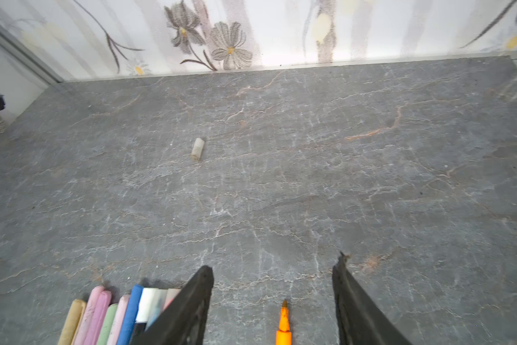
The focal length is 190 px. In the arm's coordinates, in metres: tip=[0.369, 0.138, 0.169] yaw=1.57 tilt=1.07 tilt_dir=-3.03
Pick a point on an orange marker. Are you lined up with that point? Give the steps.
Orange marker: at (282, 334)
Where the gripper would land if lowered straight down: (294, 295)
Gap right in the image: about -0.013 m
Gap up in the image: about -0.032 m
Image right, in the arm's axes = (cos(yaw), sin(yaw)) = (cos(1.57), sin(1.57)) = (0.001, 1.000)
Image up, in the arm's axes = (-sin(yaw), cos(yaw)) = (-1.000, 0.001)
Move = gap right * image right + gap up * image up = -0.013 * (0.001, 1.000) + (-0.032) * (-1.000, 0.001) = (0.032, -0.013) m
New position = tip + move = (0.369, 0.138) + (0.032, -0.013) = (0.401, 0.125) m
Distance to move = sqrt(0.032^2 + (-0.013)^2) = 0.035 m
Lined up (within 0.02 m)? 0.035 >= 0.02, so no
